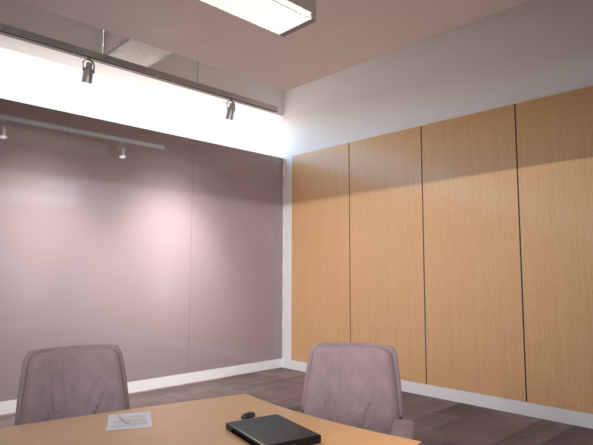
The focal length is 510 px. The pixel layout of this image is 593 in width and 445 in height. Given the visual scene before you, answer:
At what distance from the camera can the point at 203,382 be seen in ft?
20.8

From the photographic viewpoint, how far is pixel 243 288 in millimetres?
6958

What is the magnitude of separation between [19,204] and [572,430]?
18.1 feet

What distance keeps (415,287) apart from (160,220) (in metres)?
3.09

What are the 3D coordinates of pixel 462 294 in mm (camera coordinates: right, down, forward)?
(1752, 761, 5423)

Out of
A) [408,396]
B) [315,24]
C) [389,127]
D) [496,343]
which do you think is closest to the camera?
[315,24]

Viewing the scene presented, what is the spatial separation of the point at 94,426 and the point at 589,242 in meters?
4.32

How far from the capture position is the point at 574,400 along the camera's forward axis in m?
4.58

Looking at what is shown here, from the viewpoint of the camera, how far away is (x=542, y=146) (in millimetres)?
4936

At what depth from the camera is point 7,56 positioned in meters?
5.41

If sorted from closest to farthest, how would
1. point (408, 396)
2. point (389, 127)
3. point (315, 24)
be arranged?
point (315, 24) → point (408, 396) → point (389, 127)

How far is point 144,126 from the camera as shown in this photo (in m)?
6.46

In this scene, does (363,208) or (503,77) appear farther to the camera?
(363,208)

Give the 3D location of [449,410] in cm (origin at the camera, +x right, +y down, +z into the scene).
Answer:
(150, 185, 506)

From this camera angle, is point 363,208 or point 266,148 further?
point 266,148

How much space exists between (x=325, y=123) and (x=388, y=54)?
125cm

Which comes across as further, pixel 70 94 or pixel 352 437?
pixel 70 94

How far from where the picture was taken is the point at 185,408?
2.25 m

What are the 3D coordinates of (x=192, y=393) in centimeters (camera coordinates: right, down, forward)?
(-116, 191, 573)

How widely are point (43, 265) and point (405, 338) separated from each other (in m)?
3.98

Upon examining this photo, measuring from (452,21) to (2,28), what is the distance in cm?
335

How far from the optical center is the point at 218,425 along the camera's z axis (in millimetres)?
2010

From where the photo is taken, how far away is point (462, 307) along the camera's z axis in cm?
541
